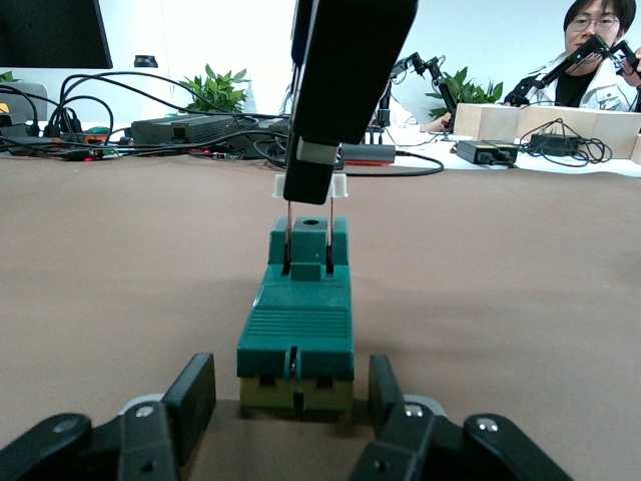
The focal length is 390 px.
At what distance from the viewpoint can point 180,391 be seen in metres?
0.125

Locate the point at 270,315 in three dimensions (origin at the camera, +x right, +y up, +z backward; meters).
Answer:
(-0.021, -0.029, -0.159)

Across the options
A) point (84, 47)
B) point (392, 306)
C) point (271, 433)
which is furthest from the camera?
point (84, 47)

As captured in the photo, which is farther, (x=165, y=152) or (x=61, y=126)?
(x=61, y=126)

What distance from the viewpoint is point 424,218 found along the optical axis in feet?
1.252

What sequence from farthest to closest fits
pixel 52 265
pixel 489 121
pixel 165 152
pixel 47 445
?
pixel 489 121
pixel 165 152
pixel 52 265
pixel 47 445

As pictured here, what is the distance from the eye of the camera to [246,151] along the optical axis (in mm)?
670

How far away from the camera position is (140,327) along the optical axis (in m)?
0.200

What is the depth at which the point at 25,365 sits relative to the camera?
0.171 meters

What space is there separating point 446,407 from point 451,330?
0.187 ft

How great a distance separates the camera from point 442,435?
110 millimetres

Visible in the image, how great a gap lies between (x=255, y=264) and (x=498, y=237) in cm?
20.8

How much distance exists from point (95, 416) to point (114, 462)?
0.176 feet

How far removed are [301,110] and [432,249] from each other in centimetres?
20.1

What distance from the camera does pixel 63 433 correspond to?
3.93 inches

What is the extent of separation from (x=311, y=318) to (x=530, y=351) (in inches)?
4.38

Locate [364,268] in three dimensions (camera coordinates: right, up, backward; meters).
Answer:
(0.028, -0.016, -0.274)

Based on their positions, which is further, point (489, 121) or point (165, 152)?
point (489, 121)

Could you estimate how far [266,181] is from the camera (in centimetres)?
51.2

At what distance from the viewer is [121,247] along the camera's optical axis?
30.0 centimetres

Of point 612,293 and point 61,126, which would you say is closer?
point 612,293

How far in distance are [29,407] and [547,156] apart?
0.902 meters

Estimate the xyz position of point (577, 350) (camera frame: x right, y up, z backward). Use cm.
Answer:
(12.4, -5.2, -18.8)
